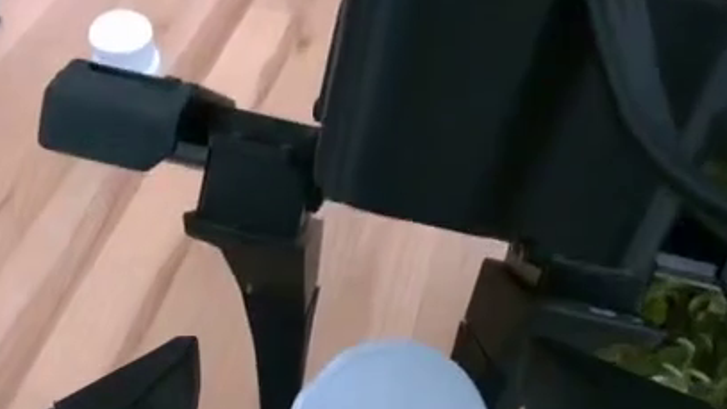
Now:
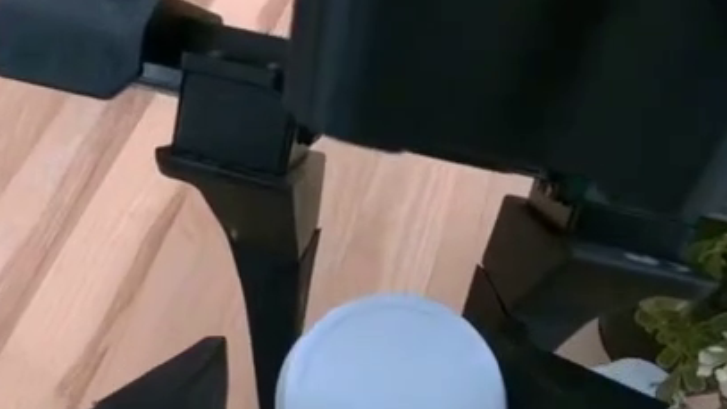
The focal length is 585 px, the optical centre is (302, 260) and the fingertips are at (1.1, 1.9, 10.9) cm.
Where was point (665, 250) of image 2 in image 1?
[623, 305]
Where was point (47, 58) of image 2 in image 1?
[94, 137]
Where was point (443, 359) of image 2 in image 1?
[435, 395]
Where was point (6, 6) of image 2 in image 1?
[60, 93]
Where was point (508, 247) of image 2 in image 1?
[487, 303]
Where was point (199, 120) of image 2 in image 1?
[221, 190]
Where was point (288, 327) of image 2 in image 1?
[295, 375]
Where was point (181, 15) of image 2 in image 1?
[206, 101]
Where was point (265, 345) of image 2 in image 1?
[272, 392]
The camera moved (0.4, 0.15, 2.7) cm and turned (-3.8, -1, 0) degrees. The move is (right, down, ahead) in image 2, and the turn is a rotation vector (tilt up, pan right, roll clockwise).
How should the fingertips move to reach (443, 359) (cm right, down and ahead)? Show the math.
In image 1: (435, 395)
Lens distortion: small
With the camera's turn undone = (435, 395) rotated by (3.8, 1, 0) degrees = (444, 355)
Shift in y = 355 - 359 = -4 px, too small to triangulate
Depth by eye ≈ 9.7 cm
Right of the camera = (x - centre x) * depth / focal length = (443 - 302) * 9.7 / 585 = 2.3 cm
Down from the camera = (y - centre y) * depth / focal length = (359 - 260) * 9.7 / 585 = 1.6 cm
Offset = (right, down, depth) - fingertips = (2.3, 1.6, 9.7) - (1.1, 1.9, 10.9) = (1.2, -0.3, -1.2) cm
Between the fingers? yes
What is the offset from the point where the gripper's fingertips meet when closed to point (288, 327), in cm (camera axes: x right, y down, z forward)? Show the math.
In image 1: (295, 375)
Lens distortion: small
With the camera's turn undone = (295, 375) rotated by (3.8, 1, 0) degrees = (305, 335)
Shift in x = 305 - 288 = 17 px
Pixels from centre = 305 - 302 = 3 px
Depth = (focal length * move right - pixels from centre * move ahead) / shift = (585 * 0.4 - 3 * 2.7) / 17 = (234 - 8.1) / 17 = 225.9 / 17 = 13.3 cm
Right of the camera = (x - centre x) * depth / focal length = (288 - 302) * 13.3 / 585 = -0.3 cm
Down from the camera = (y - centre y) * depth / focal length = (327 - 260) * 13.3 / 585 = 1.5 cm
Offset = (right, down, depth) - fingertips = (-0.3, 1.5, 13.3) - (1.1, 1.9, 10.9) = (-1.4, -0.4, 2.4) cm
Between the fingers? no
